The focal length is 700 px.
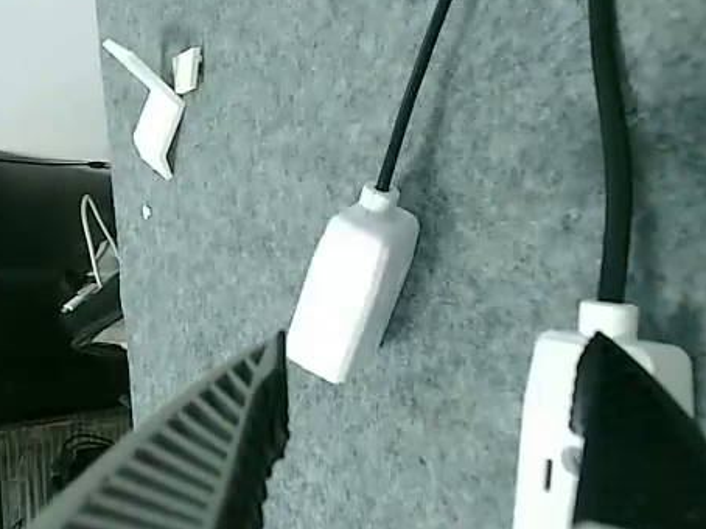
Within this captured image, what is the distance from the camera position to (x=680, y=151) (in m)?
0.144

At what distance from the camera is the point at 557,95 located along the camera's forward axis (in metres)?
0.167

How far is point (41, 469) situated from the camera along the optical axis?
1.743 metres

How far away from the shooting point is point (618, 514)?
3.23 inches

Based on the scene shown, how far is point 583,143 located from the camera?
0.162 metres

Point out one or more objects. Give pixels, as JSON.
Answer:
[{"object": "dark cabinet", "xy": [20, 310]}]

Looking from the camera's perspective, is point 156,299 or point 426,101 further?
point 156,299

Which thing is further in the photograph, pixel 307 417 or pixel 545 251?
pixel 307 417

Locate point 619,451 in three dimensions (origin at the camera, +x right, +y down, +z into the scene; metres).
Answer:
(0.035, 0.024, 0.092)

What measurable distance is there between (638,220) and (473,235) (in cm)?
4.9

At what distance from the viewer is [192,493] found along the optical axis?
8.9 centimetres

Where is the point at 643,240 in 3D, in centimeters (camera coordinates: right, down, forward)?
(6.3, -0.5, 15.2)

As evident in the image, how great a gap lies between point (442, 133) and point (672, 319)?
0.082 meters

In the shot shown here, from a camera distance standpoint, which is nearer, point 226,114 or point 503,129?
point 503,129

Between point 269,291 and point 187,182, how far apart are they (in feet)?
0.305

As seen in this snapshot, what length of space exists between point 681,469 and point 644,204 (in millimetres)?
76

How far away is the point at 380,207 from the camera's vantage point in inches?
7.86

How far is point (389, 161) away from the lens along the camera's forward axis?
7.98 inches
